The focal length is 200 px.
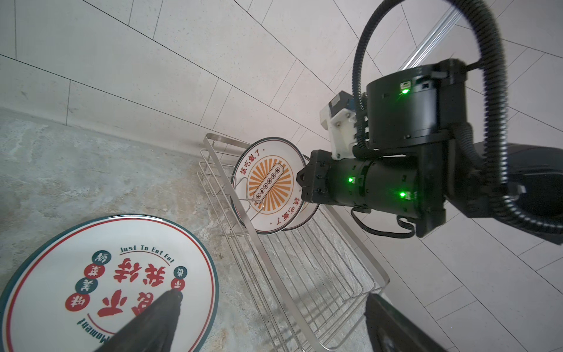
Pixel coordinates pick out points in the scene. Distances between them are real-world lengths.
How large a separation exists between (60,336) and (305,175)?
0.298 m

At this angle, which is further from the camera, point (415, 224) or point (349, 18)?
point (349, 18)

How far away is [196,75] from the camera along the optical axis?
0.439 metres

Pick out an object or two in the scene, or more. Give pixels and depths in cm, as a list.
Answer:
- red-character plate [105, 275]: 21.8 cm

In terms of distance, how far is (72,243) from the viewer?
21.3 cm

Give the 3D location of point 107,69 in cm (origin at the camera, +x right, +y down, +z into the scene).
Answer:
(-32.2, -18.3, 35.9)

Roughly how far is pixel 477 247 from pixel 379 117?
622mm

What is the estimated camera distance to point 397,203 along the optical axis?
0.621 ft

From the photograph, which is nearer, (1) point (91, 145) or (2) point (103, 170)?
(2) point (103, 170)

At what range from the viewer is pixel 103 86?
1.210 ft

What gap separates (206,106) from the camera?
1.614 feet

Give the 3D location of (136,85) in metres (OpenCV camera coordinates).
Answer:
(-0.295, -0.170, 0.395)

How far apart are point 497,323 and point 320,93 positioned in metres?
0.733

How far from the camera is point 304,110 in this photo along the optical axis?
656 mm

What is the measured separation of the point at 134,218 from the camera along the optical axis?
275 millimetres

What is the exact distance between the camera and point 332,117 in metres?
0.282

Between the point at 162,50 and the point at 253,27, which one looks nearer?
the point at 162,50

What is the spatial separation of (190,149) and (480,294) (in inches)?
33.69
